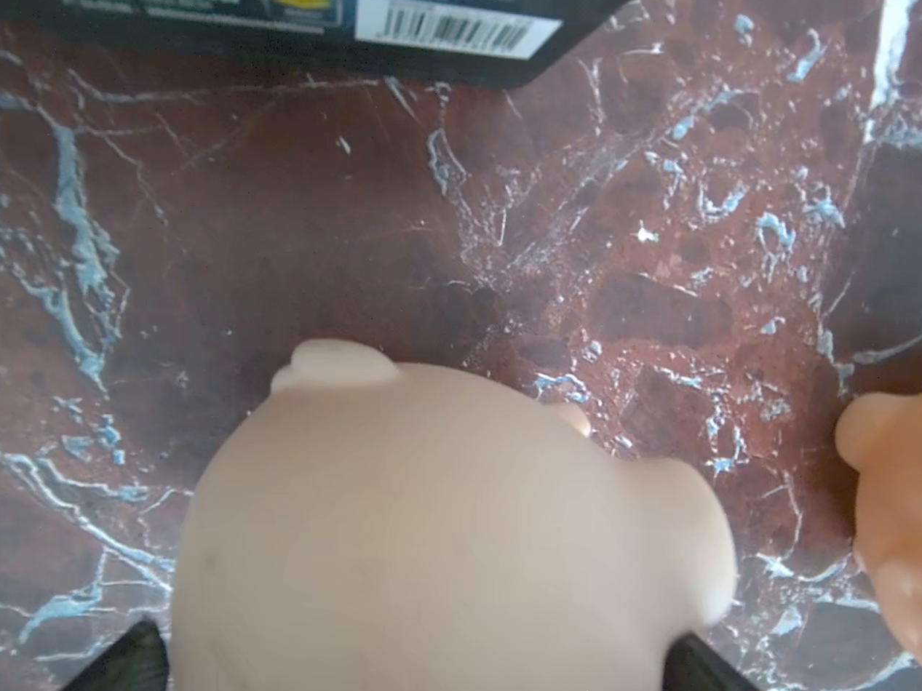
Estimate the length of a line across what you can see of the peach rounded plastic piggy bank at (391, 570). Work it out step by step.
Real span ≈ 9.5 cm
Edge pixels: (177, 570), (734, 570)
Span in the image = 734 - 177 = 557 px
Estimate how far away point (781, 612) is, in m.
0.20
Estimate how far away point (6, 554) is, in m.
0.15
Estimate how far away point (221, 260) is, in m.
0.14
